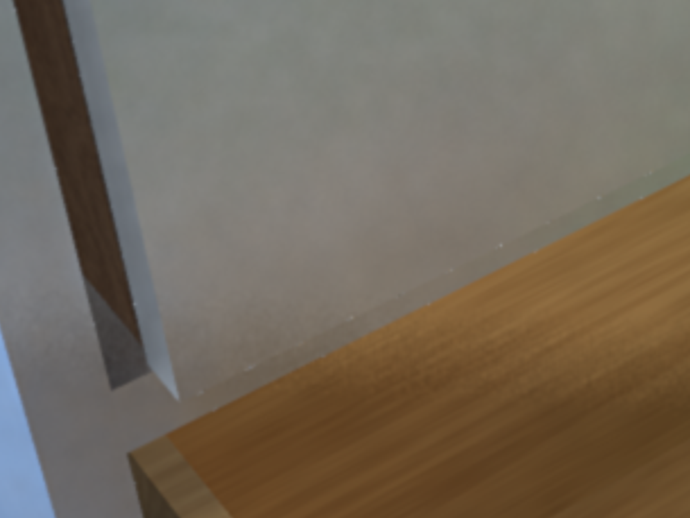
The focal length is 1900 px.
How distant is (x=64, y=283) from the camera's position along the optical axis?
0.314 m

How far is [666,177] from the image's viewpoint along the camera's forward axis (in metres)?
0.382

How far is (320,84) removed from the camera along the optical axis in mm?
305

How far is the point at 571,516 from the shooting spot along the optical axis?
1.694 feet
